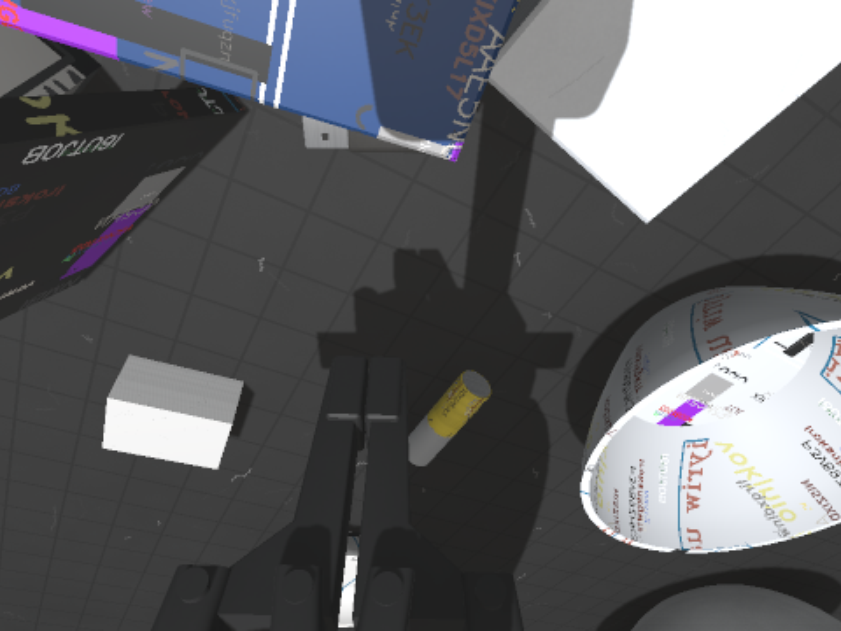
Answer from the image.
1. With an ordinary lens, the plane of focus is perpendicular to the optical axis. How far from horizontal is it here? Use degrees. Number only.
41
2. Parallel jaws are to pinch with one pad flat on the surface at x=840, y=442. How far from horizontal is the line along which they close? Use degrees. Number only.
30
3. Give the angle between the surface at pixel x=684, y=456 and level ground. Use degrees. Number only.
57
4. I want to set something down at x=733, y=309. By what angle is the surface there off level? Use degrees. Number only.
61
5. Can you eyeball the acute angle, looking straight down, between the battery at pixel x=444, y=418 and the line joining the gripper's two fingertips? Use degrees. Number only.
62
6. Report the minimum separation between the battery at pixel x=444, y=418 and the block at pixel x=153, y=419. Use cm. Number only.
7.2
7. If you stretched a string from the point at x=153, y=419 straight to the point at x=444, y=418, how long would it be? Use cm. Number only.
10.9
